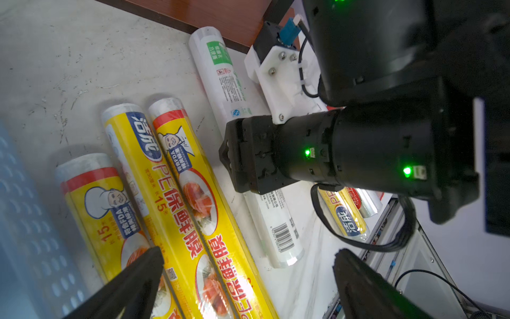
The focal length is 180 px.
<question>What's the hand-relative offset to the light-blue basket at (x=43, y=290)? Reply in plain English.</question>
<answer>To get to the light-blue basket at (x=43, y=290): 12.1 cm left, 2.3 cm down and 0.3 cm back.</answer>
